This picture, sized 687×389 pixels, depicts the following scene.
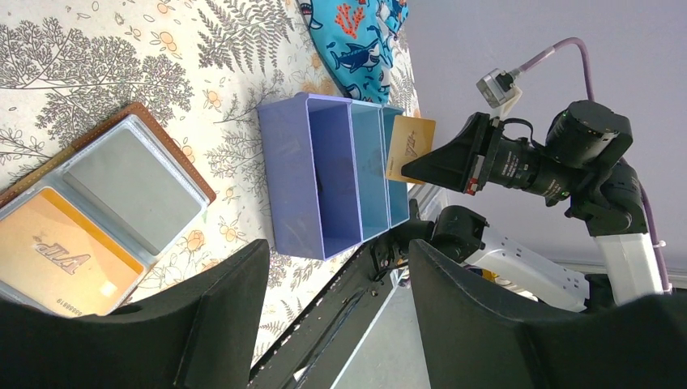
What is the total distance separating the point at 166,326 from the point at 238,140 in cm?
31.4

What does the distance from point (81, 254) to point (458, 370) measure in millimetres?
250

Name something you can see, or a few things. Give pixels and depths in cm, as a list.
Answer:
- orange-gold card [65,258]: 22.3 cm

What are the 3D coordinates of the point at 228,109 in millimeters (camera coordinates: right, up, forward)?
(-116, 88, 345)

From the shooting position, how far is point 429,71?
0.786 meters

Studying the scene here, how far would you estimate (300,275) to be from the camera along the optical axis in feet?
1.414

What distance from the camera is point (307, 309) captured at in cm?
44.7

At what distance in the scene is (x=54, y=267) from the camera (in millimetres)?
218

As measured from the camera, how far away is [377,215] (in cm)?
46.9

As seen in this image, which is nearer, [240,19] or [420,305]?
[420,305]

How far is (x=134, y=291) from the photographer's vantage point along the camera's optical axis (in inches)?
10.49

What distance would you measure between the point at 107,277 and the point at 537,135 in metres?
0.781

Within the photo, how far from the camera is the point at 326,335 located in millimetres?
473

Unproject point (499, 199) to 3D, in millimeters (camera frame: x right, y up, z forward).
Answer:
(376, -4, 846)

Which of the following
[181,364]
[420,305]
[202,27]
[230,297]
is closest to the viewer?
[181,364]

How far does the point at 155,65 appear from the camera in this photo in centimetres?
28.5

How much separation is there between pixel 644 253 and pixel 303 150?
0.433 meters

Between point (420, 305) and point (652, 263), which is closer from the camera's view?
point (420, 305)
